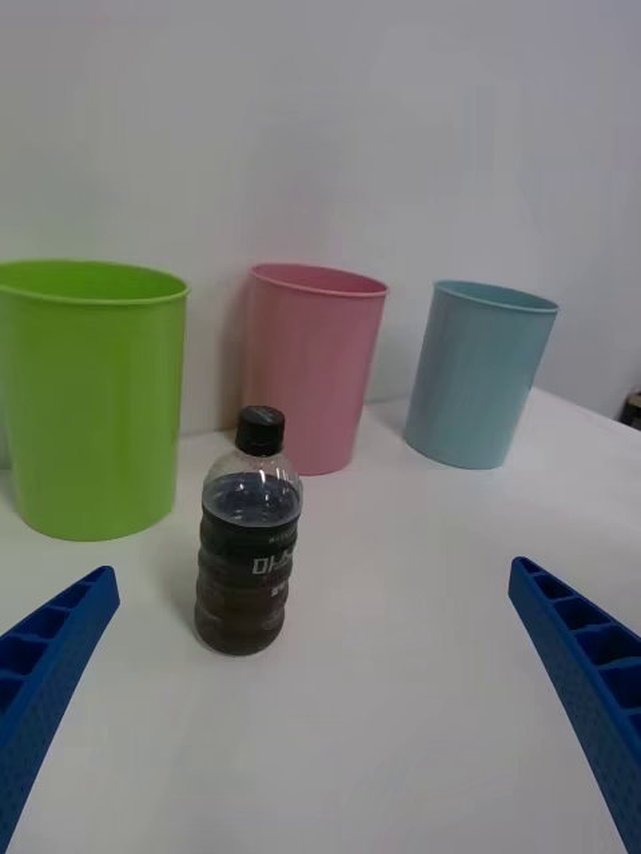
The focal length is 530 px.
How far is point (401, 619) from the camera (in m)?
0.435
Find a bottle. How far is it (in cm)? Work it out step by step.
Position in the image: (250, 534)
Opposite edges: (199, 527), (296, 534)
Size in pixels = √((296 - 199)² + (534 - 527)²) = 97 px
True size ≈ 6.5 cm
Distance from the camera = focal length × true size / size in pixels = 530 × 6.5 / 97 = 35.5 cm
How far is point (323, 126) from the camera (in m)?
0.612
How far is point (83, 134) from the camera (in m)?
0.480
